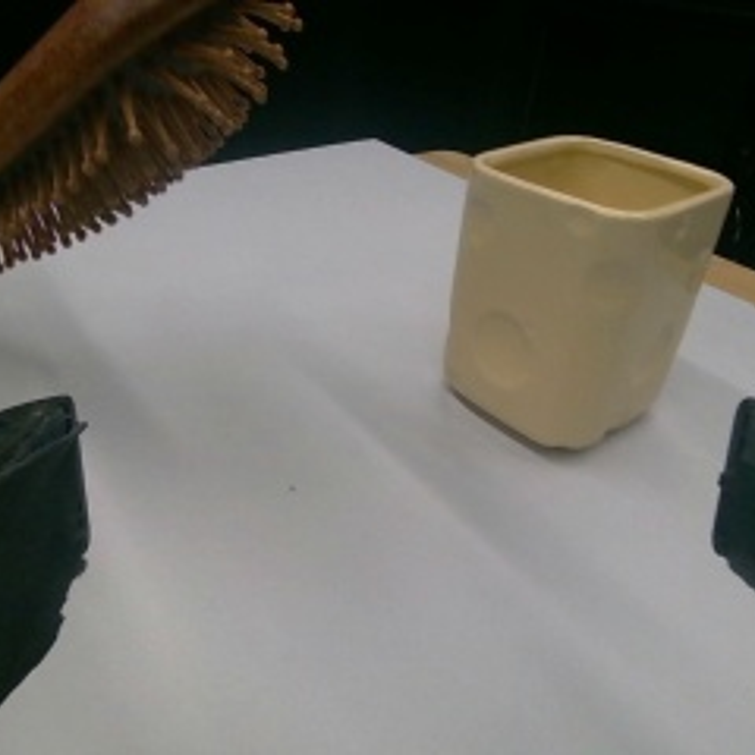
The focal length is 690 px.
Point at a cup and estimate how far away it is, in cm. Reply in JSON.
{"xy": [592, 221], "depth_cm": 23.0}
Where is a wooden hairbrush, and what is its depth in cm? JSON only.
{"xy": [133, 86], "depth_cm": 16.0}
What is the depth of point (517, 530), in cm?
25.5
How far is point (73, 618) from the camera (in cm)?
21.8
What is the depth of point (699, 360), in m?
0.360
